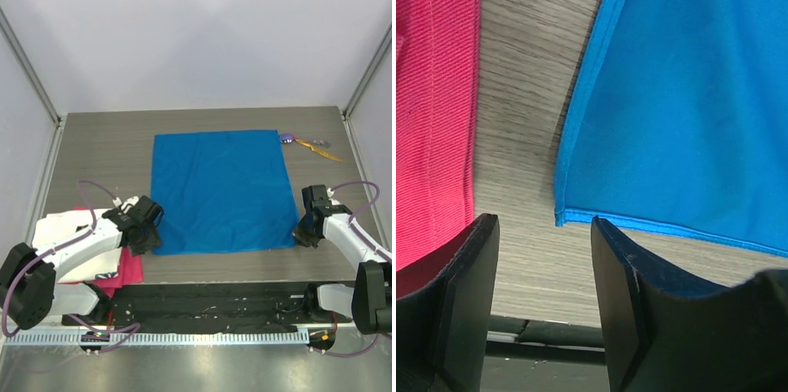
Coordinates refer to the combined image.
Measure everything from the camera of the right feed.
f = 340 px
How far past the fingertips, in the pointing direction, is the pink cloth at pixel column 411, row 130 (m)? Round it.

About 0.03 m, forward only.

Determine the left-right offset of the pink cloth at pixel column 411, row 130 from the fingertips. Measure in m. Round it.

Roughly 0.06 m to the left.

